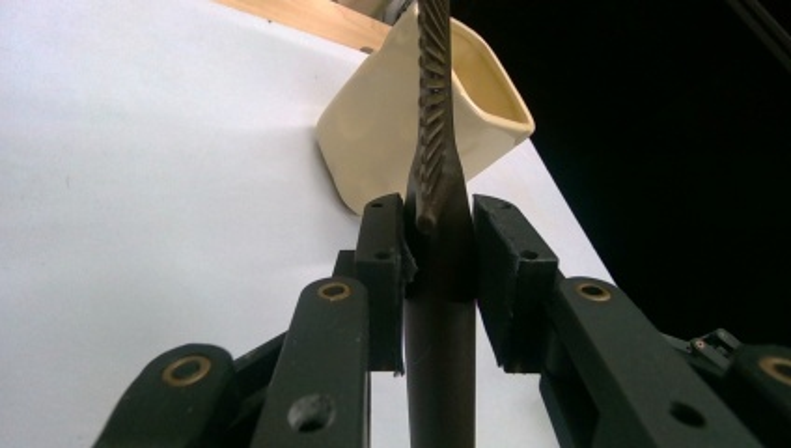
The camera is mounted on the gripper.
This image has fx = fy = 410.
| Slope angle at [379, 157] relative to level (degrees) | 90 |
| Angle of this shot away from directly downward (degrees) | 52 |
